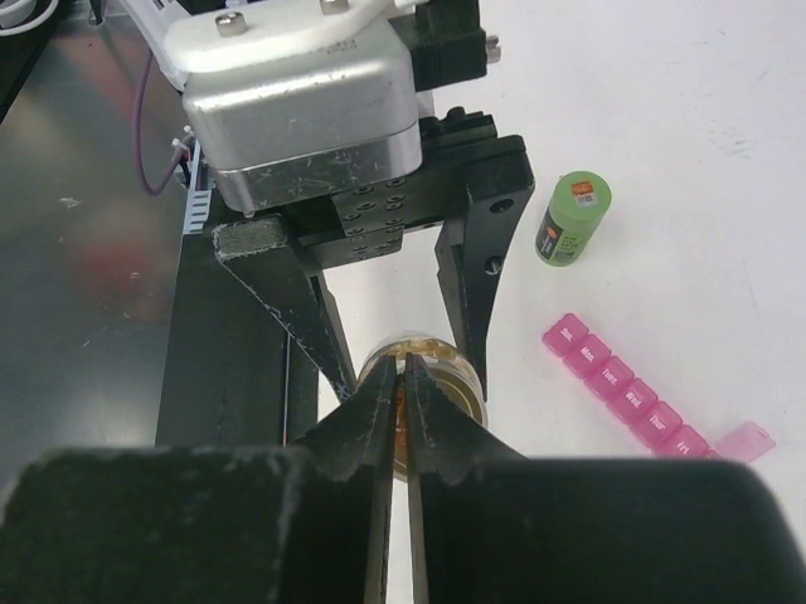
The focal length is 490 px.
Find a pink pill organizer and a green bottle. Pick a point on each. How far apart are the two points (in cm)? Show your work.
Pink pill organizer: at (586, 355), depth ~ 46.6 cm
Green bottle: at (581, 200), depth ~ 42.5 cm
Difference across the image ~ 14.0 cm
Depth difference = 46.6 - 42.5 = 4.1 cm
Distance = sqrt(difference across the image**2 + depth difference**2) = sqrt(14.0**2 + 4.1**2) = 14.6 cm
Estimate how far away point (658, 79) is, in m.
0.58
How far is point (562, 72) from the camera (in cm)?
59.3
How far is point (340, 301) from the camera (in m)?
0.53
